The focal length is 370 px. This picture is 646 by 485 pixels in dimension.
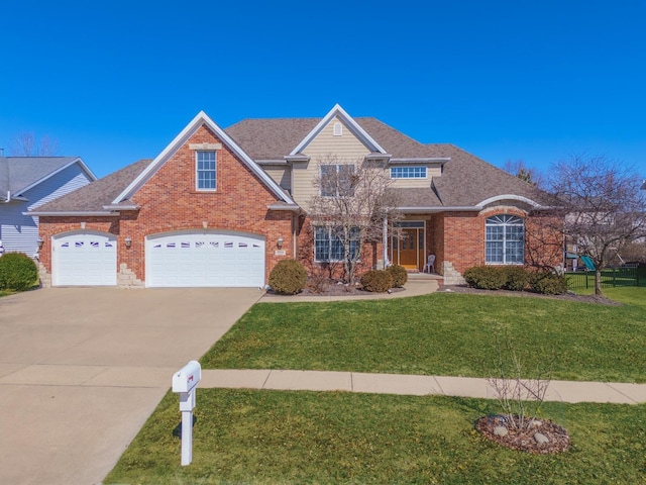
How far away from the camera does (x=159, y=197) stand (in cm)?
1543

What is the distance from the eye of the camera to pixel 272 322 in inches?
382

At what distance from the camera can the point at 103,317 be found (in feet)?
34.3

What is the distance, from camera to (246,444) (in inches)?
163

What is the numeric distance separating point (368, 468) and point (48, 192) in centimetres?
2844

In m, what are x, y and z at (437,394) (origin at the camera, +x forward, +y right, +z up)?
(5.56, 1.71, -2.27)

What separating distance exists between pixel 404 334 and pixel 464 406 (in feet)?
11.4

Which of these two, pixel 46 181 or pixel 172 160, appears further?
pixel 46 181

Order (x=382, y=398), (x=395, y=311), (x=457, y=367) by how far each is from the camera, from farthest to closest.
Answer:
(x=395, y=311) → (x=457, y=367) → (x=382, y=398)

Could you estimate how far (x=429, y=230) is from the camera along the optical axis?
1962cm

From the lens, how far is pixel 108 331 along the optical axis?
9016 mm

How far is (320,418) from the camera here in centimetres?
471

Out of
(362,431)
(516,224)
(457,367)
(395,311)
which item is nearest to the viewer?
(362,431)

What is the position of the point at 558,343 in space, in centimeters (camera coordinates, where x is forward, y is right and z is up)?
(824, 522, -222)

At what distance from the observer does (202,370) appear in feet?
21.2

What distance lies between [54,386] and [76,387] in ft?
1.21

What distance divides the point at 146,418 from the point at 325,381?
2599mm

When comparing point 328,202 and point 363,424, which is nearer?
point 363,424

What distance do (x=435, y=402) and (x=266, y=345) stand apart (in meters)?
3.80

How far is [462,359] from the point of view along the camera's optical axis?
712 cm

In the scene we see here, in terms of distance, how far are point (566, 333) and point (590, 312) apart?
3.36 m

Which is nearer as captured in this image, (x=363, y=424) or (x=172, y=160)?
(x=363, y=424)

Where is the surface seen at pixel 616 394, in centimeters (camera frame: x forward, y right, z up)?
(569, 449, -232)
